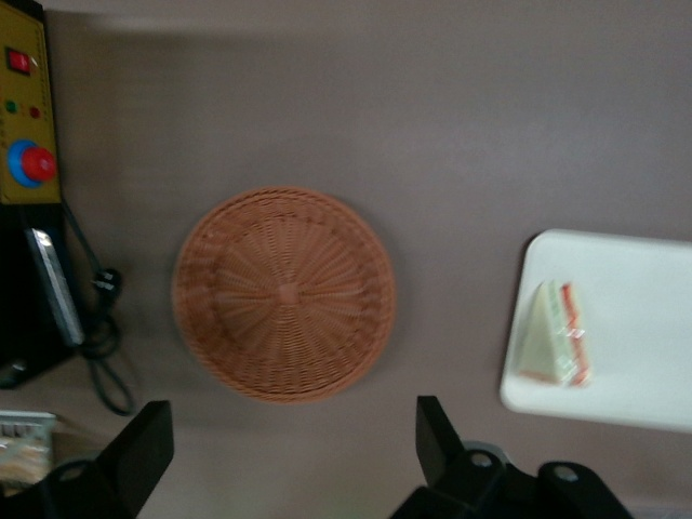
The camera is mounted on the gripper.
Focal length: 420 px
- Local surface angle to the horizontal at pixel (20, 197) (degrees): 88
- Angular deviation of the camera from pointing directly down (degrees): 10
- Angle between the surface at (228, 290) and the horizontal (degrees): 1
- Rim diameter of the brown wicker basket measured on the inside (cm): 27.5
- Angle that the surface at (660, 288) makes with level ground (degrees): 0
